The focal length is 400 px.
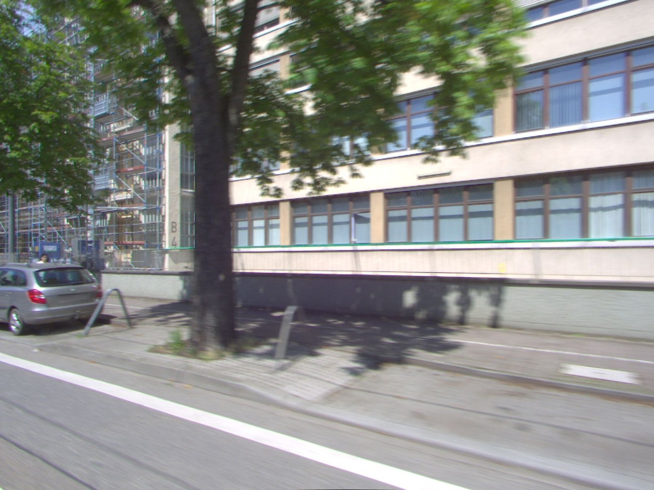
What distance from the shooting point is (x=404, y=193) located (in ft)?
63.1

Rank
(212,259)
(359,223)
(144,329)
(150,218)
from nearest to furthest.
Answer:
(212,259)
(144,329)
(359,223)
(150,218)

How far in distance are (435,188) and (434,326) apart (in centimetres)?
1099

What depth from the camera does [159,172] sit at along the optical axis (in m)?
23.0

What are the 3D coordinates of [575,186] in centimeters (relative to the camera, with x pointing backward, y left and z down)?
(-1515, -963, -218)

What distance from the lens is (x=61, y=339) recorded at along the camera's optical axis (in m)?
7.56

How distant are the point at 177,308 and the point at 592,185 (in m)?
15.2

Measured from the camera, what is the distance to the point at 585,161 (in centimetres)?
1454

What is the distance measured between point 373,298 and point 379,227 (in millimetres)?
10400

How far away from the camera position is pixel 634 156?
44.9 ft

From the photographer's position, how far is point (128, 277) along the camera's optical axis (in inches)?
593

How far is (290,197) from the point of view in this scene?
22.5 metres

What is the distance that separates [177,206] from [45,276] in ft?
49.3

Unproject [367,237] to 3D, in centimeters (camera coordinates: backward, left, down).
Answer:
(-2033, -205, -39)

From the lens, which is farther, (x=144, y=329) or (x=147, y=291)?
(x=147, y=291)

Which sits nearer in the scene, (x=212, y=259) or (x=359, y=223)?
(x=212, y=259)

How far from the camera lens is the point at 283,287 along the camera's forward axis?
10888mm

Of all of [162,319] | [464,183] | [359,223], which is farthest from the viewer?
[359,223]

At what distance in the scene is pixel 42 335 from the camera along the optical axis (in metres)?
8.82

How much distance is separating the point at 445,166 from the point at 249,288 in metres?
10.6

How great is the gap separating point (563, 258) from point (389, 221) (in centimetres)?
775

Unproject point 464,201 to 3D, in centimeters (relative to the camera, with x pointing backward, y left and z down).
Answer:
(-1729, -599, -180)

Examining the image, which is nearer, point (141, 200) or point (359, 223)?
point (359, 223)
